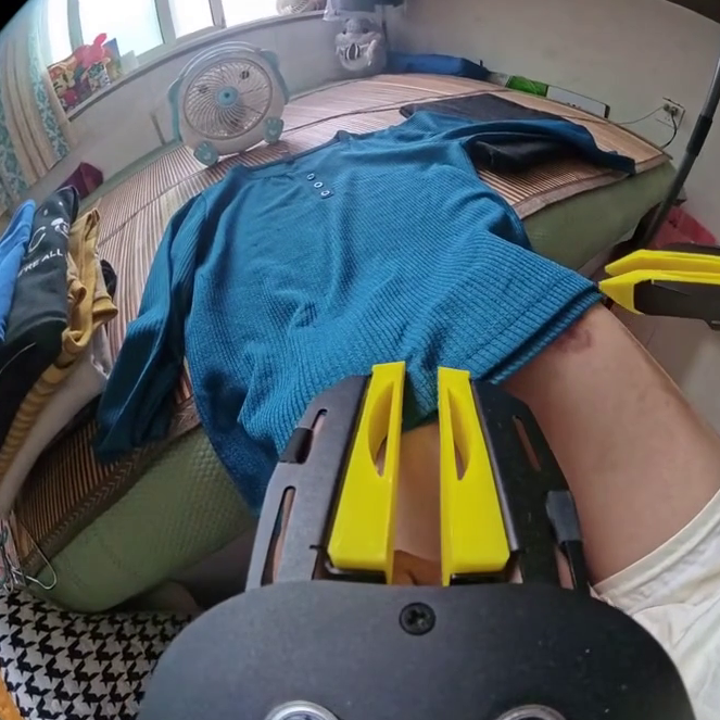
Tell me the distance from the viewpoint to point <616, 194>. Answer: I'd estimate 494 mm.
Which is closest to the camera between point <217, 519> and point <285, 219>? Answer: Point <217, 519> is closer.
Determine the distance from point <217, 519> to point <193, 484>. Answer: About 51 mm.
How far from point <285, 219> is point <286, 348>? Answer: About 268 mm apart.
